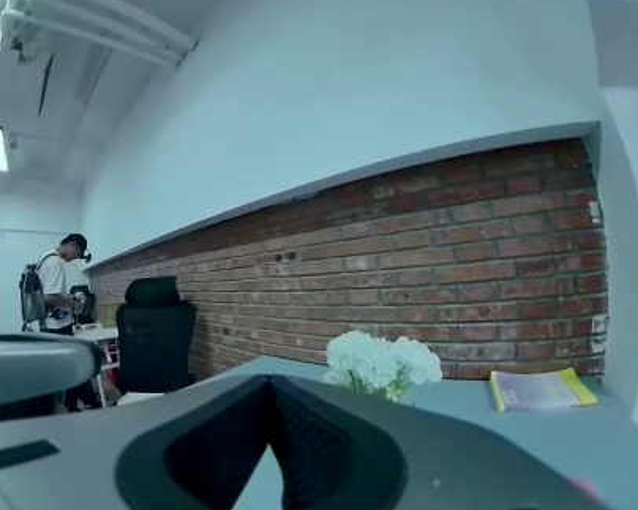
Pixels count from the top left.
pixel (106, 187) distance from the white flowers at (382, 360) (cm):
337.8
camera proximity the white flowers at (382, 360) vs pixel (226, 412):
pixel (226, 412)
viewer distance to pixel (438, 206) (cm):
72.9
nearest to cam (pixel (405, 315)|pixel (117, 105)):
pixel (405, 315)
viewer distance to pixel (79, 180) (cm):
281.4
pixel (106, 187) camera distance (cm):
215.0
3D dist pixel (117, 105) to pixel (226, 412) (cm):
331.4
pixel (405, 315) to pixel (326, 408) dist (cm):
75.7
